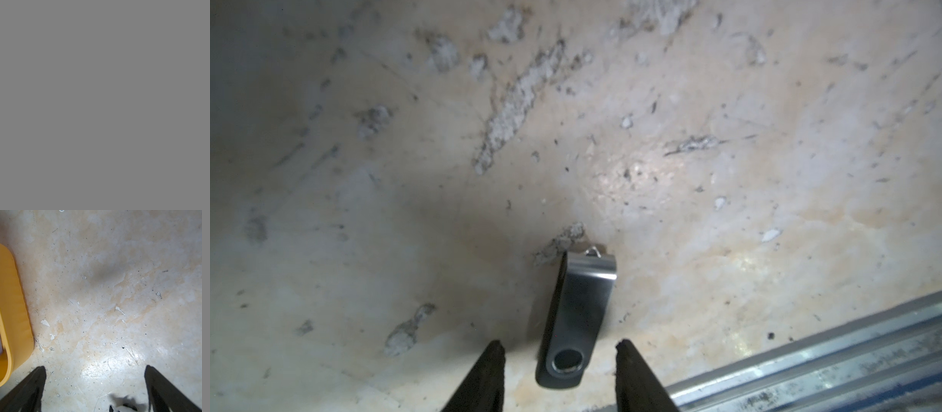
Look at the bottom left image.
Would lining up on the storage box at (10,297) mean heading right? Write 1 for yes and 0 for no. 0
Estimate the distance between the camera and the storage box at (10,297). 0.186 metres.
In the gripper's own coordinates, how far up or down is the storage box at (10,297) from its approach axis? 0.021 metres up.
